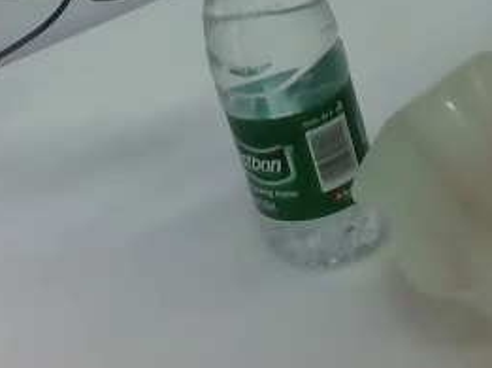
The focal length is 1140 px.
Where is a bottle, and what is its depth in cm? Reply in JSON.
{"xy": [278, 57], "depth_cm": 49.0}
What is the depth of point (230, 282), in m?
0.538
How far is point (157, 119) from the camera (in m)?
0.726
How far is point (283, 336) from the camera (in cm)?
48.9
